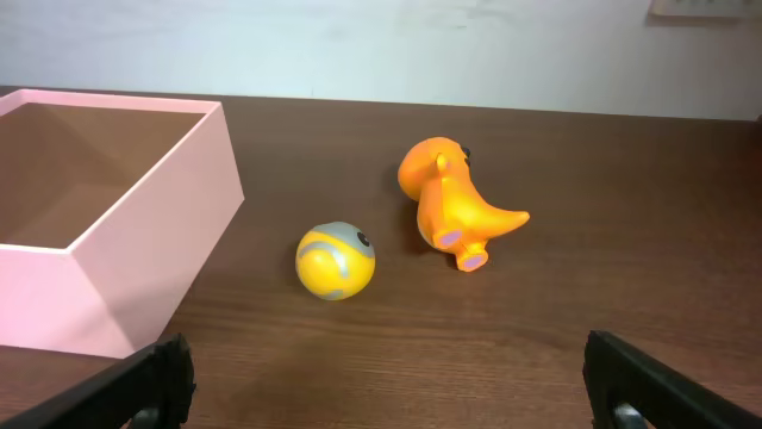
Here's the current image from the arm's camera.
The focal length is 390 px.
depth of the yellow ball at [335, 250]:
27.9 centimetres
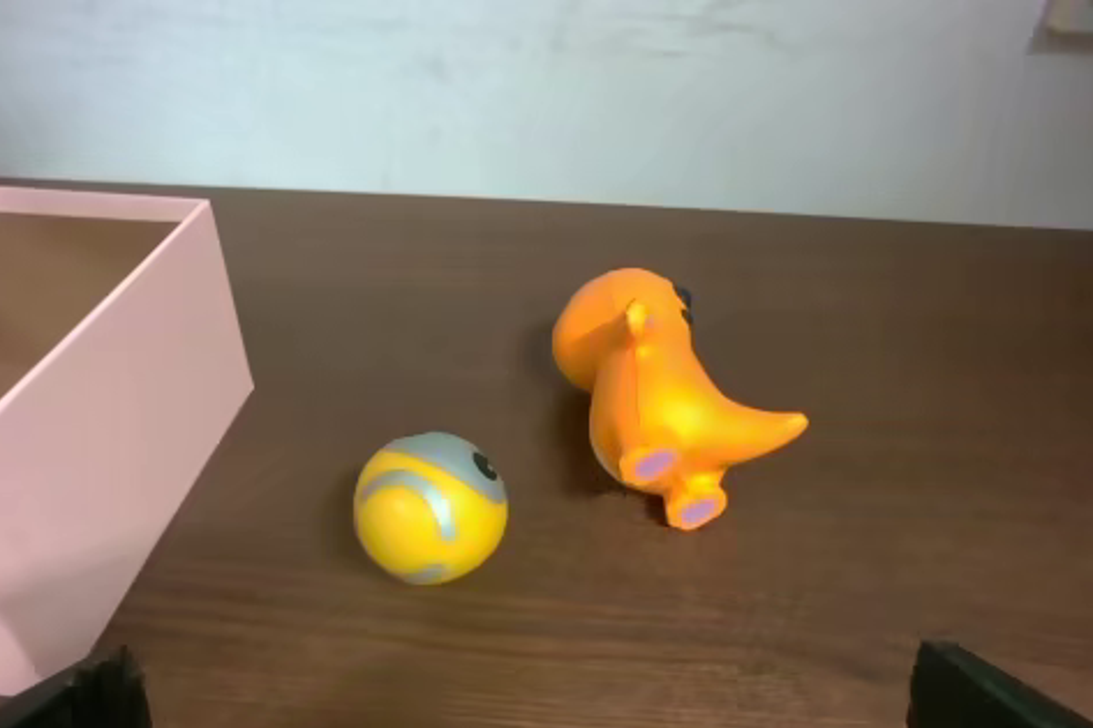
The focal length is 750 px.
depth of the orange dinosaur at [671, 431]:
30.6 centimetres
